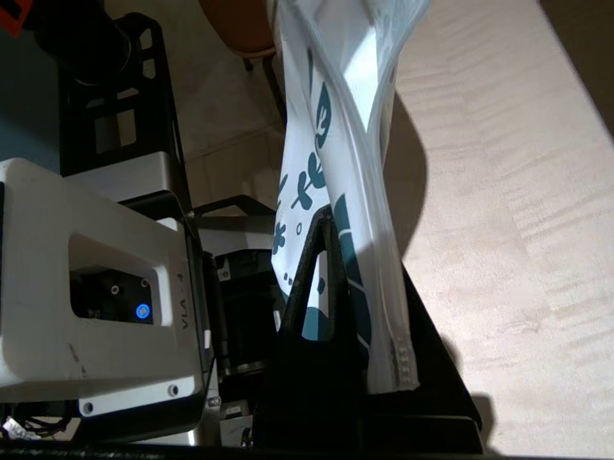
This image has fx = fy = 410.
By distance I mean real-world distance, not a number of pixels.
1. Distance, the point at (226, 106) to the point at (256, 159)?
about 0.25 m
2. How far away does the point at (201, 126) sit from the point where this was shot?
about 1.39 m
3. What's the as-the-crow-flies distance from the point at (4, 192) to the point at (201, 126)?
about 1.21 m
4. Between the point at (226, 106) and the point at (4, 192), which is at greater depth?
the point at (226, 106)
